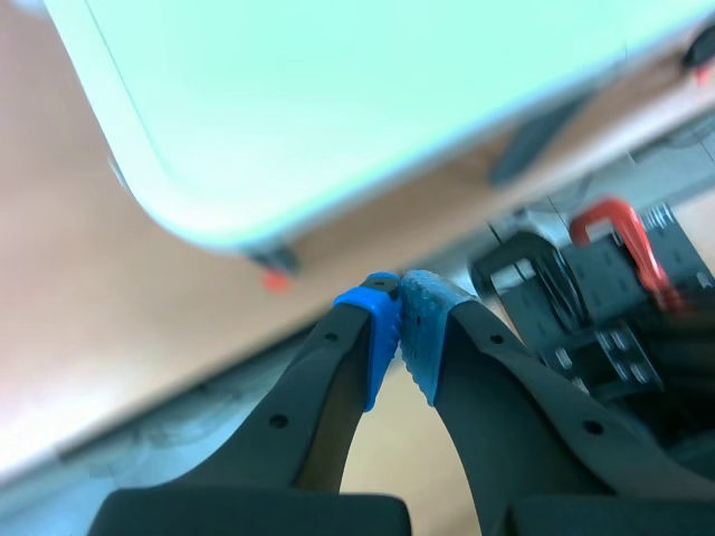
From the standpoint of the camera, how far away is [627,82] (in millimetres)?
453

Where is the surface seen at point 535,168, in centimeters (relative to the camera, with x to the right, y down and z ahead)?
(18.1, -11.4, 45.5)

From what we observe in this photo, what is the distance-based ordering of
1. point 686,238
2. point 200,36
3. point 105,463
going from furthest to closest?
point 105,463, point 686,238, point 200,36

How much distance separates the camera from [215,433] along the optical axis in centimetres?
113.8

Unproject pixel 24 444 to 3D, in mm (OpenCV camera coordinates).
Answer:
(-335, 167, 431)

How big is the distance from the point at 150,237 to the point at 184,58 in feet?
0.868

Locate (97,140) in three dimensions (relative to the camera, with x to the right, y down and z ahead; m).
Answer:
(-0.289, -0.151, 0.477)

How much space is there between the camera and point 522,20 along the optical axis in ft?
0.788

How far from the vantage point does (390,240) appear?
1.501 feet

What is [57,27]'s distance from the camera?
246 millimetres

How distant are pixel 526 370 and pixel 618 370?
377mm

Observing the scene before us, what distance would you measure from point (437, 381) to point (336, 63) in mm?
198

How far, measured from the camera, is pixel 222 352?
0.445 m

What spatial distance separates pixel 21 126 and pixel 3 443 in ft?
1.101

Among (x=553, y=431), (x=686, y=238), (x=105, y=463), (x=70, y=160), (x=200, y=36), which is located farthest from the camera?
(x=105, y=463)

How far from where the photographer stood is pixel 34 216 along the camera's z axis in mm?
464

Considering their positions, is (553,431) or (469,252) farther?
(469,252)

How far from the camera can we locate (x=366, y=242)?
0.457 m

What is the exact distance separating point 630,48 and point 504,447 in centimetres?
25.1

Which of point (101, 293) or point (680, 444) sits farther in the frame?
point (101, 293)

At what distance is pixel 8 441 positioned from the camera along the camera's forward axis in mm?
431

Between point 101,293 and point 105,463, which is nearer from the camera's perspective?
point 101,293

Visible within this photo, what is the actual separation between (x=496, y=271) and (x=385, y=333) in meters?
0.360
